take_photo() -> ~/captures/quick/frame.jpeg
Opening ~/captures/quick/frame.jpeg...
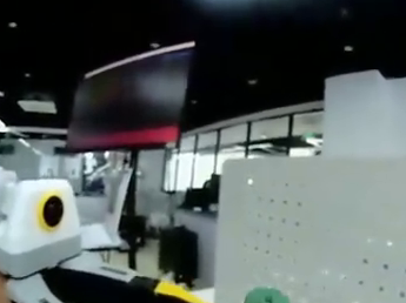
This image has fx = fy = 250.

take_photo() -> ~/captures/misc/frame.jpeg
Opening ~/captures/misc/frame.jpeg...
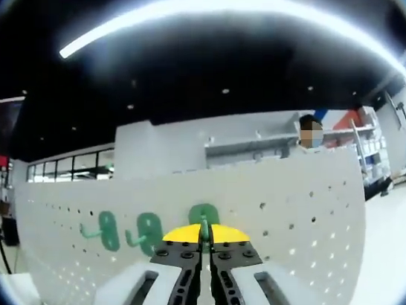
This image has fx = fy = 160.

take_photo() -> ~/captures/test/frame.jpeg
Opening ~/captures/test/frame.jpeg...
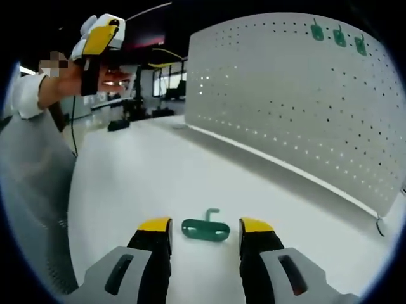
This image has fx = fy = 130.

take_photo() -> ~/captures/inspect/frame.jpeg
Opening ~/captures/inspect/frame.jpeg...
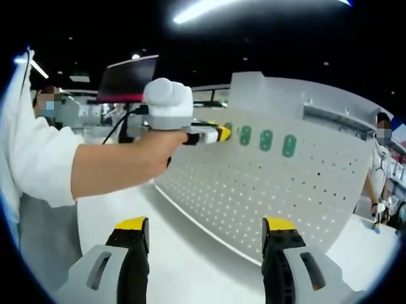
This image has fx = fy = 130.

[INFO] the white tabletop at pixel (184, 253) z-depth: 0.3 metres
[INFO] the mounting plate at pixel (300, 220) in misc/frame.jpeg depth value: 0.1 metres
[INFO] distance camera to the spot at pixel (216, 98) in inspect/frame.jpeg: 3.8 metres
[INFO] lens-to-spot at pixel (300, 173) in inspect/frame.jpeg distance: 0.2 metres
